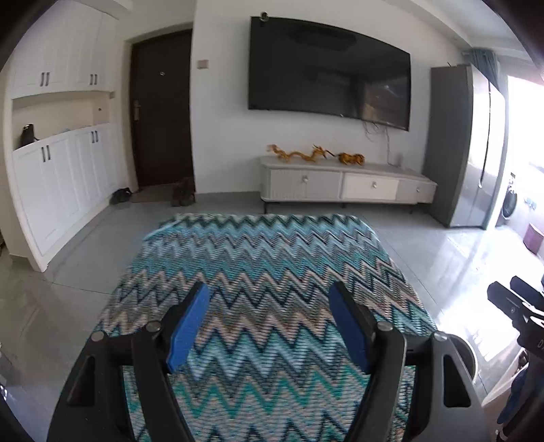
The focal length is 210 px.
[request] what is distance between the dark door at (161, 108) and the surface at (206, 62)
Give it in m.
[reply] 0.97
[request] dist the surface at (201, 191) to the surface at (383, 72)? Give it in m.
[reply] 2.08
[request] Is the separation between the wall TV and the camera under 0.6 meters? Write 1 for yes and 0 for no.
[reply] 0
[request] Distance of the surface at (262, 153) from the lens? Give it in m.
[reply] 1.69
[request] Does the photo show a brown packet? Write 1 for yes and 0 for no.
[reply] 0
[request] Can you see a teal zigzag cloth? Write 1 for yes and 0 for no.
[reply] 1
